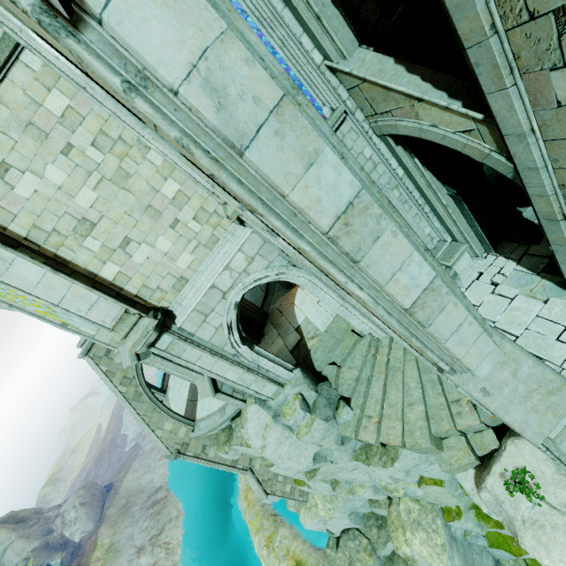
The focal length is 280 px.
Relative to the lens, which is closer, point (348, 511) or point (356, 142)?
point (356, 142)

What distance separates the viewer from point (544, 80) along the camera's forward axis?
4.19m

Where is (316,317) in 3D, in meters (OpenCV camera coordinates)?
(1.48, 1.56, 12.61)

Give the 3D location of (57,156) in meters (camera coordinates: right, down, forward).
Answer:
(-4.70, -2.62, 5.88)

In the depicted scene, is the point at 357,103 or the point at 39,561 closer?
the point at 357,103

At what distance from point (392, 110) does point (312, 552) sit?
28.9 metres

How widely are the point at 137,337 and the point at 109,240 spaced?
2.44 meters

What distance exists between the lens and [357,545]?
52.2 ft

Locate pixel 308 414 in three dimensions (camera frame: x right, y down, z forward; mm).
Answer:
(825, 4296, 9258)

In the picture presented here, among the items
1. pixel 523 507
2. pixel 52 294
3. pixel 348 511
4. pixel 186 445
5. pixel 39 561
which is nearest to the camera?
pixel 52 294

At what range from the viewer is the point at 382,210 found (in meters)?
2.32

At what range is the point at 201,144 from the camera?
6.15 ft

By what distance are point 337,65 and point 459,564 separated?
17.2 meters

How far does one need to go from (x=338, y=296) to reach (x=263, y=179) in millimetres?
7449

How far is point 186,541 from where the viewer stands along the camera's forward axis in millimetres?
32875

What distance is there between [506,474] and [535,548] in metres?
1.39

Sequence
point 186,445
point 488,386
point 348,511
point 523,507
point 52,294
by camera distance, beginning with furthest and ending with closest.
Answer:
point 348,511 > point 186,445 > point 523,507 > point 52,294 > point 488,386

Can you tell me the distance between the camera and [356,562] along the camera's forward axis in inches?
610

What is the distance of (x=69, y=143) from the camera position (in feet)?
19.3

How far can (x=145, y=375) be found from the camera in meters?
70.9

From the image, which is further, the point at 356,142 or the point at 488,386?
the point at 356,142

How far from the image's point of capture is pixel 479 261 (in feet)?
34.4

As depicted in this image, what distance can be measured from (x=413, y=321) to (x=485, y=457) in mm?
8124
